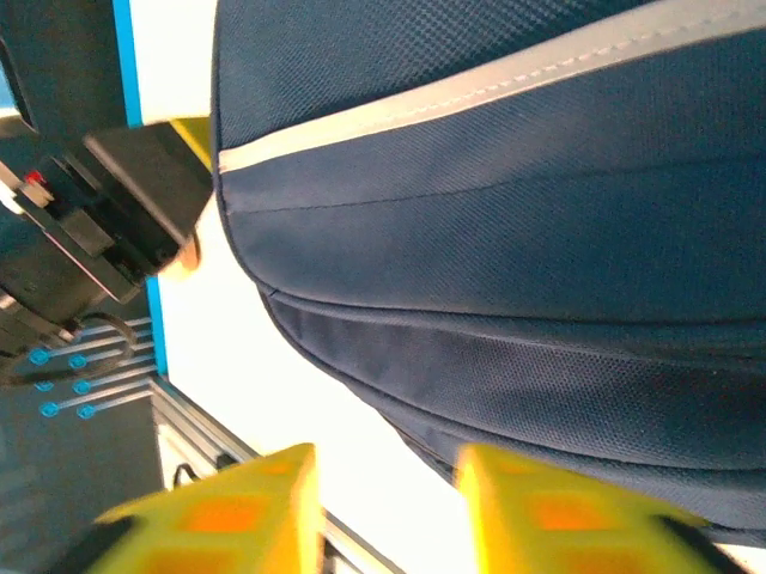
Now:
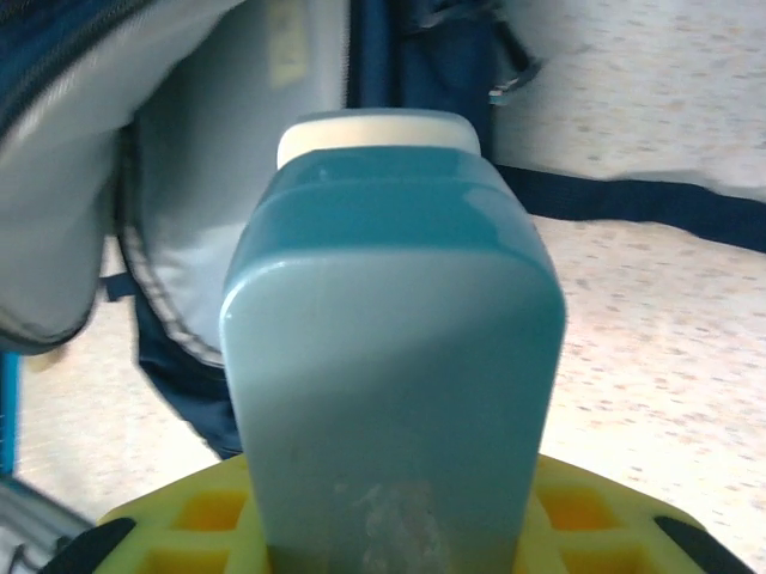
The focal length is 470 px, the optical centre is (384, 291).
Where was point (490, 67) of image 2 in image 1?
out of view
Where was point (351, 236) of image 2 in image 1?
moved
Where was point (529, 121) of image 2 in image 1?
out of view
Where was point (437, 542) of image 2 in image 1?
moved
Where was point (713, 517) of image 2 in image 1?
out of view
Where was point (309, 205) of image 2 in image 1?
moved
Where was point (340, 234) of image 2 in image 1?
moved
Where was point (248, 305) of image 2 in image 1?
moved
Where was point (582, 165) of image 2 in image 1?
out of view
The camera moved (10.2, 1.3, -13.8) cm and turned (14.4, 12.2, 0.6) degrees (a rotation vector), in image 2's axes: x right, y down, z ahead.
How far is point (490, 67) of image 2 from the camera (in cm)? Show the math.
In image 1: out of view, so can't triangulate
Depth ≈ 21.8 cm
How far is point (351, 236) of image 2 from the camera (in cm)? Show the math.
In image 1: it moved, so can't triangulate
Depth ≈ 4.9 cm
